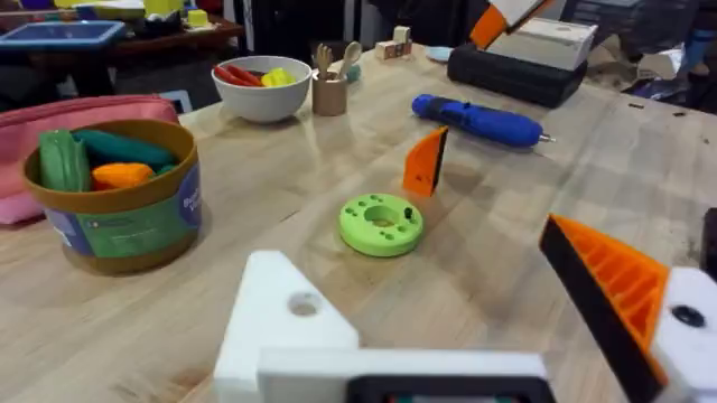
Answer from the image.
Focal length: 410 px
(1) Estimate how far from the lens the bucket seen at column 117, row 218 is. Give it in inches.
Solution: approx. 13 inches
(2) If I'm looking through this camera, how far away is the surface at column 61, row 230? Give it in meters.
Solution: approx. 0.34 meters
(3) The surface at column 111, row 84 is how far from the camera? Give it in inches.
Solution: approx. 55 inches
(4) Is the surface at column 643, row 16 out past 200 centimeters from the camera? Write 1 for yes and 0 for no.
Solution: 0
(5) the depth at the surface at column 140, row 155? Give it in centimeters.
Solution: approx. 41 centimeters
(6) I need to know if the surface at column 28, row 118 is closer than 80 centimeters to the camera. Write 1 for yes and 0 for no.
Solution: 1
